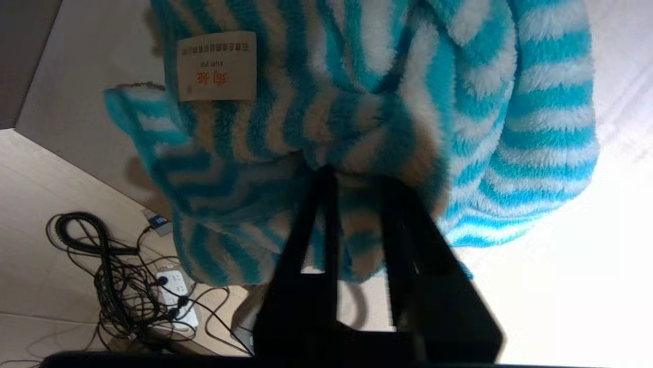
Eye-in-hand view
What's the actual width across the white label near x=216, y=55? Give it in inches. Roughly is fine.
about 1 inch
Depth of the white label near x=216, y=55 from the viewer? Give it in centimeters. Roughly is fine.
about 15 centimeters
